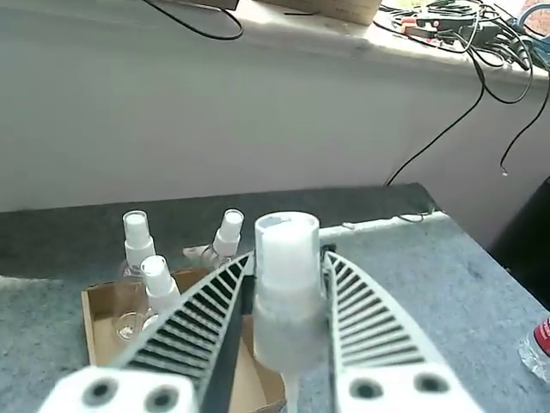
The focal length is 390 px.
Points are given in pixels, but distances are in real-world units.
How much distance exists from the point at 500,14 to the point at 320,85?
0.43 m

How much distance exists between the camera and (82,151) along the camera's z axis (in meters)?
0.44

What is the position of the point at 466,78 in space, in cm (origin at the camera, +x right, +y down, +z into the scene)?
(31.4, -20.8, 63.9)

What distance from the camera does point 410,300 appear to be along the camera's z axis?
52.6 cm

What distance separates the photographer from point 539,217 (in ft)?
3.78

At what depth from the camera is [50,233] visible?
0.45m

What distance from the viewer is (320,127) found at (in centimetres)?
57.7

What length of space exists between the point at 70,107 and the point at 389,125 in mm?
466

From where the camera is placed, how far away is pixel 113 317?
382 mm

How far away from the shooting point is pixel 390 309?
101mm

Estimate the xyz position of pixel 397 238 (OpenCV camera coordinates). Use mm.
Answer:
(199, 54, 628)

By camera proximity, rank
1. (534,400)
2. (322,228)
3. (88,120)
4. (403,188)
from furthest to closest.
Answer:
(403,188) → (322,228) → (534,400) → (88,120)

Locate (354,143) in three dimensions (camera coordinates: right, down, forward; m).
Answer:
(0.130, -0.102, 0.633)

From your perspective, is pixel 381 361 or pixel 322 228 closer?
pixel 381 361

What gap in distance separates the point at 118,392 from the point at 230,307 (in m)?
0.04

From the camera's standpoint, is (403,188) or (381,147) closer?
(381,147)

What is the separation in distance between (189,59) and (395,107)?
1.120 feet

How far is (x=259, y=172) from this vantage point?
0.59 metres

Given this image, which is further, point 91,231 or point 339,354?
point 91,231

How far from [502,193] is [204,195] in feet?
2.60

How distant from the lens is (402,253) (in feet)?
1.97

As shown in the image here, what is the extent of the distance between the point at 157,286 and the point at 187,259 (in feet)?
0.64

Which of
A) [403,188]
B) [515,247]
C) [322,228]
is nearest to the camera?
[322,228]
